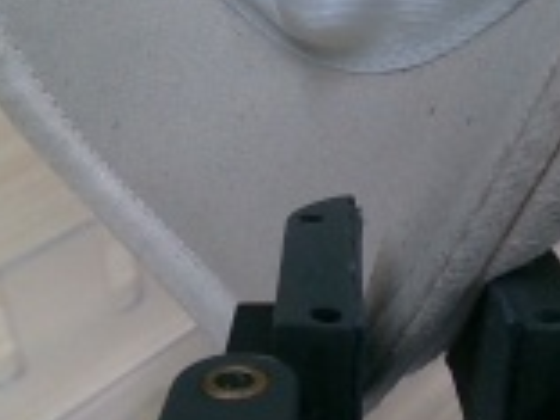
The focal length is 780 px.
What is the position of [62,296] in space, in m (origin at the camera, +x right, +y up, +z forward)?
(-0.058, -0.024, 0.214)

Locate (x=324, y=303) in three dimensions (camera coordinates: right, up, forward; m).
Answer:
(0.005, -0.010, 0.086)

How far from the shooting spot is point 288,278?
3.62 inches

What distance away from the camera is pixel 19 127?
0.599ft

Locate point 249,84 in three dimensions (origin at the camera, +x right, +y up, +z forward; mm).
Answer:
(-6, 25, 159)

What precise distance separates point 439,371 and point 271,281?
0.122 metres

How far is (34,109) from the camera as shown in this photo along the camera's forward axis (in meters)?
0.179

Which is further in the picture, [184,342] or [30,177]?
[30,177]

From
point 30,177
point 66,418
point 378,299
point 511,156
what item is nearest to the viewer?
point 511,156

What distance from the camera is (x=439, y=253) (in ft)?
0.293

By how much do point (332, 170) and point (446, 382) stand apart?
0.450ft

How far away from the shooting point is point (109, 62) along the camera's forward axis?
0.579ft

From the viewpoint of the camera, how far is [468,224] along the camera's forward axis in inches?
3.36

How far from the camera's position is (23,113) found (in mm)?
180

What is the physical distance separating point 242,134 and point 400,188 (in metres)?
0.051

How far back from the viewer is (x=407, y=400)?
0.242 m

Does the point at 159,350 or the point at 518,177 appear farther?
the point at 159,350

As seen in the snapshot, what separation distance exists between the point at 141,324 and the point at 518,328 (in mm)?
177

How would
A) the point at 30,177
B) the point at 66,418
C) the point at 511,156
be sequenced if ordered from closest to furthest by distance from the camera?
the point at 511,156, the point at 66,418, the point at 30,177

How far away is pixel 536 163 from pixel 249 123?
0.085 m

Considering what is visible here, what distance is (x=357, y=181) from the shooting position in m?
0.126

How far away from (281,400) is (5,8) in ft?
0.448

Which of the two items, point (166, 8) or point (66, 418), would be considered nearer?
point (166, 8)
